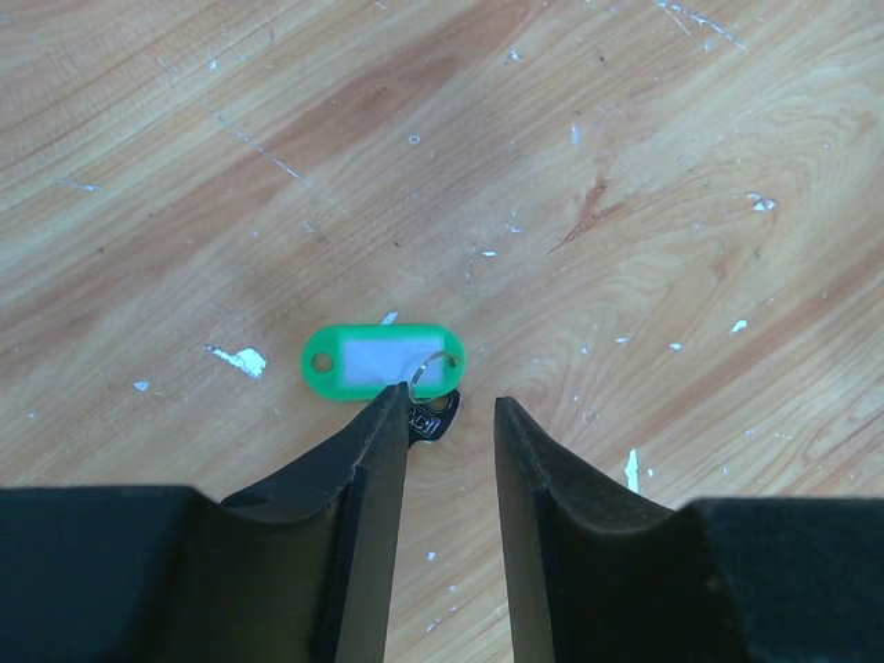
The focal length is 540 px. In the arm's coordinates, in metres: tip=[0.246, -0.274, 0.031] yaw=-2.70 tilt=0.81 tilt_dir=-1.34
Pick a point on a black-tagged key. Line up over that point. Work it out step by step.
Black-tagged key: pixel (431, 420)
Spot straight below the gripper: (437, 392)
Gap right in the image ≈ -0.001 m
Gap up in the image ≈ -0.009 m
Image right, in the arm's axes = (cos(yaw), sin(yaw)) = (cos(-2.70), sin(-2.70)) = (-0.904, -0.427)
Image up, in the arm's axes = (-sin(yaw), cos(yaw)) = (0.427, -0.904)
Move = gap right × image right + gap up × image up = -0.001 × (-0.904, -0.427) + (-0.009) × (0.427, -0.904) = (-0.003, 0.009) m
New position = tip + move = (0.246, -0.274) + (-0.003, 0.009) = (0.243, -0.265) m
Distance to move = √((-0.003)² + 0.009²) = 0.009 m
Lined up already (within 0.02 m)? 0.009 < 0.02, so yes
